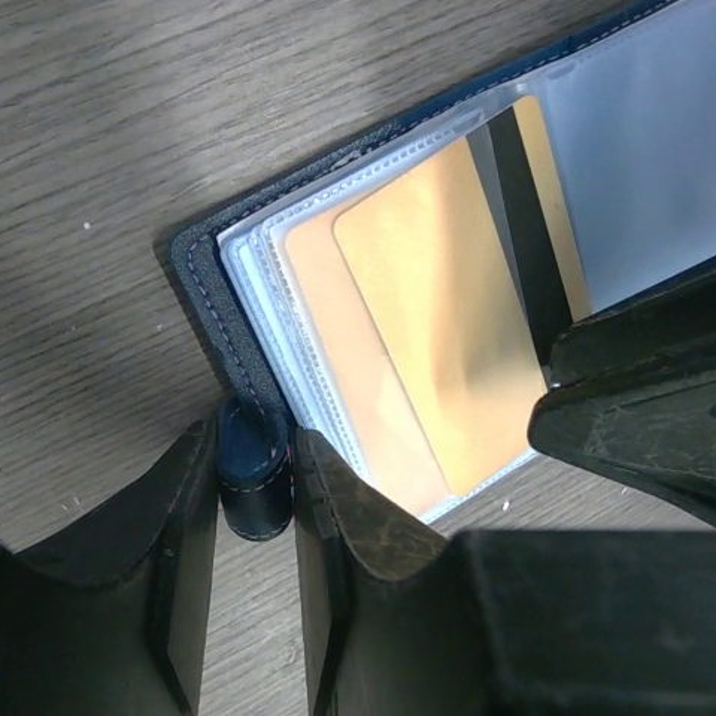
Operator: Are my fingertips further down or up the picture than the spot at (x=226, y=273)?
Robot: In the picture, the fingertips appear further down.
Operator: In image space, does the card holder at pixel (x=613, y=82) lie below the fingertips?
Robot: No.
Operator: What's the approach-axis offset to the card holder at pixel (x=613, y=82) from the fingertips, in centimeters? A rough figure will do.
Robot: For the fingertips to be even with the card holder at pixel (x=613, y=82), the arm must advance 6 centimeters.
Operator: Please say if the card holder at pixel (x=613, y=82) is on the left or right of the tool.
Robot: Relative to the end effector, the card holder at pixel (x=613, y=82) falls on the right.
